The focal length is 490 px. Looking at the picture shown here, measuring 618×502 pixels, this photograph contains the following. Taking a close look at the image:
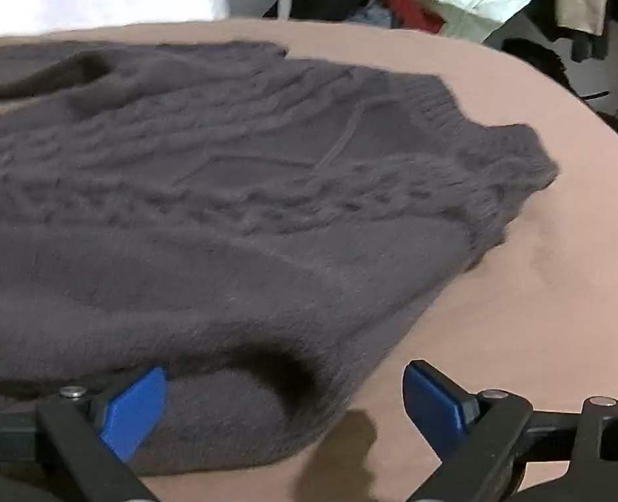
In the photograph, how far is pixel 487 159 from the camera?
281 mm

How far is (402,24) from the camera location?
89.6 centimetres

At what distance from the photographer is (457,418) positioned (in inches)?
3.76

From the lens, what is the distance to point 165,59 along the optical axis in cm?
34.8

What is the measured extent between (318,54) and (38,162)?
317 mm

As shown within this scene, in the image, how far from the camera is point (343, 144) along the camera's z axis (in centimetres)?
29.5

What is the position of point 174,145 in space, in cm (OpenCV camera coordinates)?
(-8.1, -6.4, 28.5)

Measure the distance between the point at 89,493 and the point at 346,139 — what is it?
266 millimetres

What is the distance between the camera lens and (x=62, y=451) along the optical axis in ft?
0.222

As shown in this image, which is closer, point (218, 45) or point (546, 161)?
point (546, 161)

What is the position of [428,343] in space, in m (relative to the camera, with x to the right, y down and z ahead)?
(0.051, 0.039, 0.202)

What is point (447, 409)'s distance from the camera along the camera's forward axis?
0.100 meters

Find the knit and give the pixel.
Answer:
(244, 396)

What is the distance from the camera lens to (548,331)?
0.703 ft

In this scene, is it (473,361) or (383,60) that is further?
(383,60)

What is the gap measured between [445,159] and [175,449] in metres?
0.219

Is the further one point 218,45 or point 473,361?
point 218,45

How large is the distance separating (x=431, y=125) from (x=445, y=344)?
158 mm
